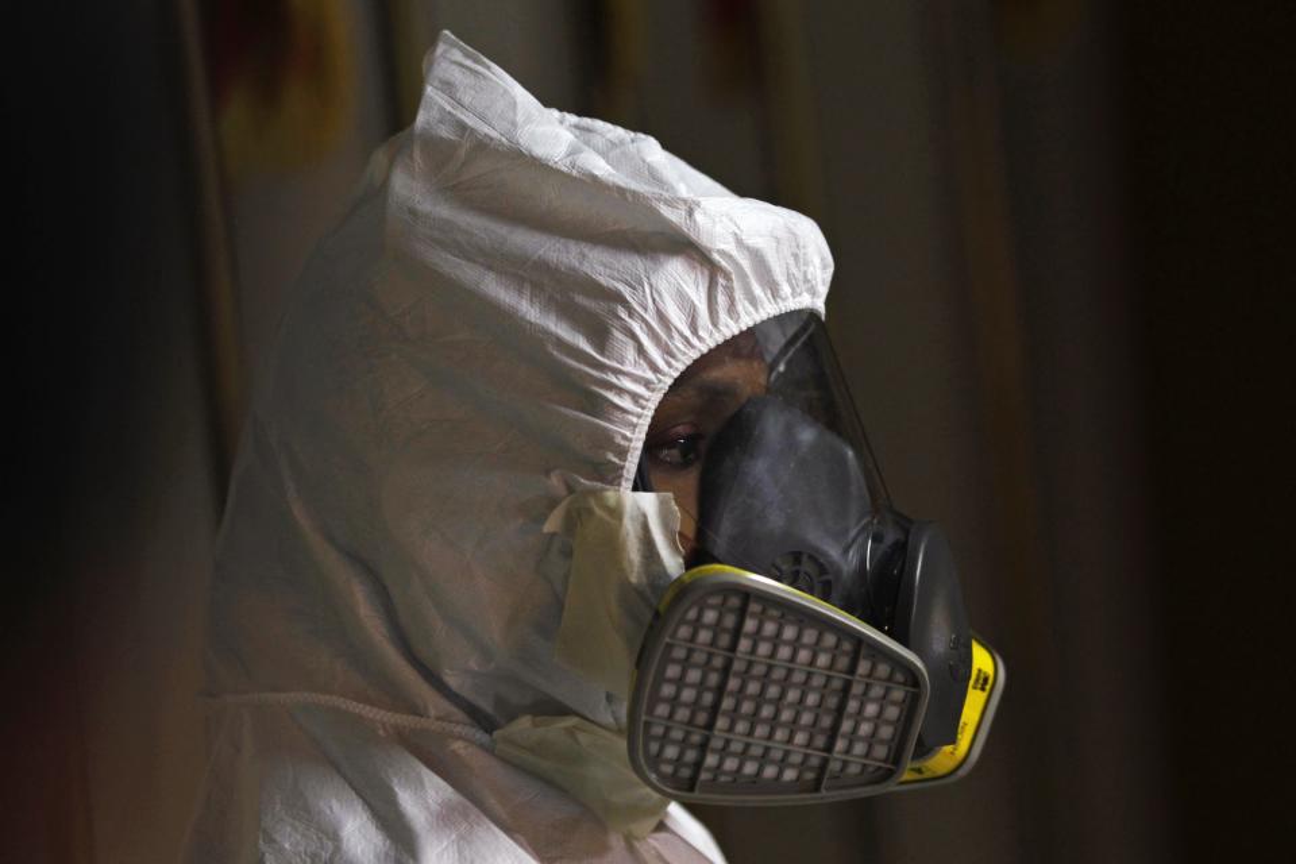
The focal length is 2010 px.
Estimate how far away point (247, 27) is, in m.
1.285
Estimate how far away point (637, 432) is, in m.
0.949
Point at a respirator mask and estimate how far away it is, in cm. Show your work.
Pixel: (798, 596)
Edges: (745, 332), (839, 798)
Size in the image = √((839 − 745)² + (798 − 332)²) = 475 px
Actual size ≈ 23.0 cm
Depth = focal length × actual size / size in the image = 2010 × 23.0 / 475 = 97.3 cm
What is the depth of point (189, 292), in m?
1.277
